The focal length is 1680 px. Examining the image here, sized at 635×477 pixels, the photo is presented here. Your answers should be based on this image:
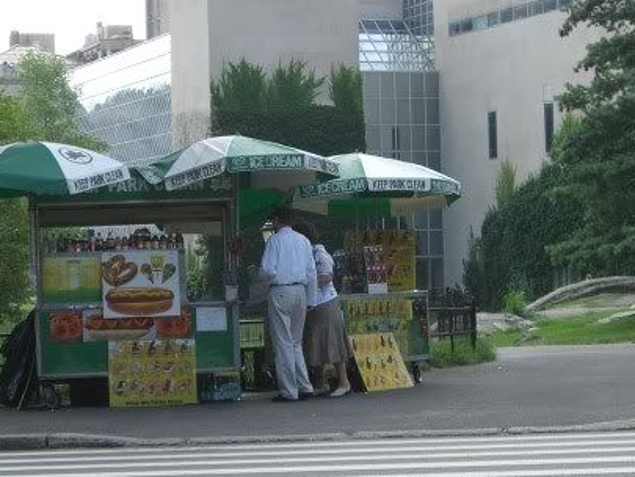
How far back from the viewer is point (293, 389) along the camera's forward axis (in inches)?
700

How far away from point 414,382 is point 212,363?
10.1ft

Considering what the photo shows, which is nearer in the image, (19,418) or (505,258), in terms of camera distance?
(19,418)

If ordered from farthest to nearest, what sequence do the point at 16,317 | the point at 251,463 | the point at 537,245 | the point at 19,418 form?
1. the point at 537,245
2. the point at 16,317
3. the point at 19,418
4. the point at 251,463

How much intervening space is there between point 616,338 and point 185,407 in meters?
21.5

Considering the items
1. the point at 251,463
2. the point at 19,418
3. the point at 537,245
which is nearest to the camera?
the point at 251,463

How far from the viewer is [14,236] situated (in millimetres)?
40959

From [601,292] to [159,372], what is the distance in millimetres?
42742

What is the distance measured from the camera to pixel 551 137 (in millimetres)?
79661

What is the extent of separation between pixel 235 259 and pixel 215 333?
0.86 m

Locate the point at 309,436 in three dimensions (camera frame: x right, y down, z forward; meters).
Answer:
(-0.07, 1.71, 14.53)

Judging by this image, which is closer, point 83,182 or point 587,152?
point 83,182

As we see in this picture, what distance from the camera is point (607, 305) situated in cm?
5528

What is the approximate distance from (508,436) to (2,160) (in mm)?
6460

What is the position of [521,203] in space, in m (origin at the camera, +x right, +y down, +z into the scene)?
(9.71, -1.68, 80.05)

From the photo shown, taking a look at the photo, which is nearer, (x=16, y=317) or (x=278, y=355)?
(x=278, y=355)

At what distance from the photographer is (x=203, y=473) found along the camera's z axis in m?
11.7

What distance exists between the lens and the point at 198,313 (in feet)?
59.6

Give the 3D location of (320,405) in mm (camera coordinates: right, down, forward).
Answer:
(32, 1711, 17266)

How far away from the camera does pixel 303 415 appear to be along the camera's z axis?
1633 centimetres

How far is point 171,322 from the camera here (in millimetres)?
18018

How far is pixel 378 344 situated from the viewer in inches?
764

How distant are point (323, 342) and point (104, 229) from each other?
2.81 meters
